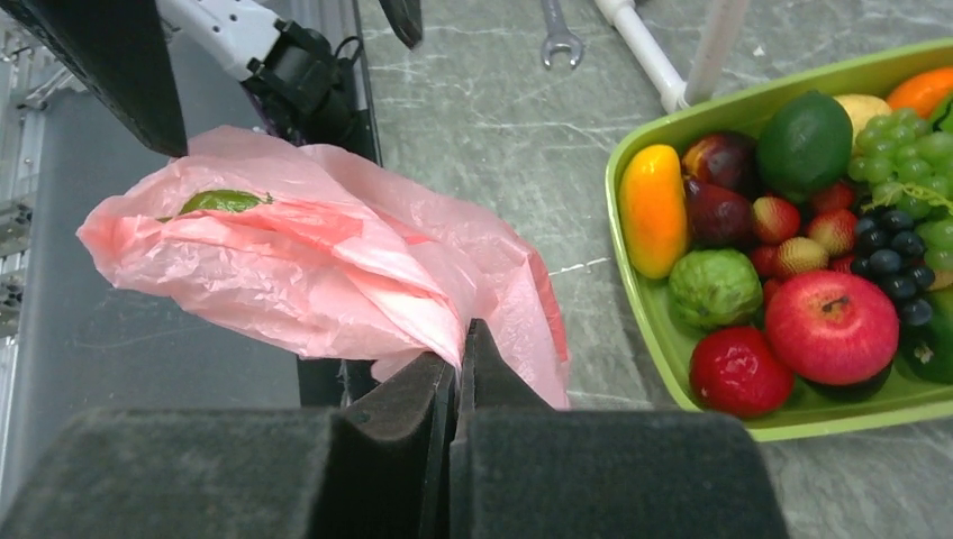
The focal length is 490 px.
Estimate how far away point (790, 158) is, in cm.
37.9
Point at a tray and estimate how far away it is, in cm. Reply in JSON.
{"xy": [911, 399], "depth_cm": 35.8}
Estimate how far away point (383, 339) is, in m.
0.126
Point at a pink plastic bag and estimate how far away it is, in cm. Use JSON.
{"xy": [348, 272], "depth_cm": 13.3}
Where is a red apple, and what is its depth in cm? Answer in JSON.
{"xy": [832, 322], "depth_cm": 32.1}
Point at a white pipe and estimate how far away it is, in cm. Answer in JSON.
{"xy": [713, 51], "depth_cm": 39.1}
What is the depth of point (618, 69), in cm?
54.7
